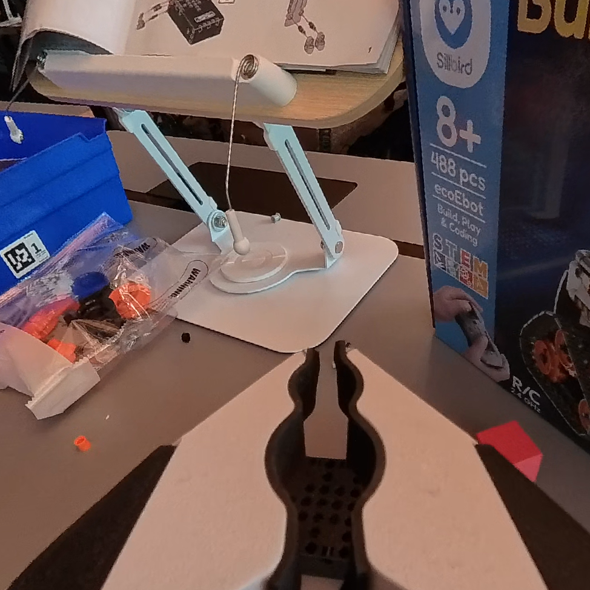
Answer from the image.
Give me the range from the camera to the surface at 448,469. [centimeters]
8.2 centimeters
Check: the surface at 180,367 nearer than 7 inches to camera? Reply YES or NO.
NO
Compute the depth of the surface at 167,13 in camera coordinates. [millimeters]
336 millimeters
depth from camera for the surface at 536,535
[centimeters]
6.7 centimeters
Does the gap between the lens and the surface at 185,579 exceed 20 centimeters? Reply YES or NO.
NO
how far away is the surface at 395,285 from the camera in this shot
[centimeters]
41.0 centimeters
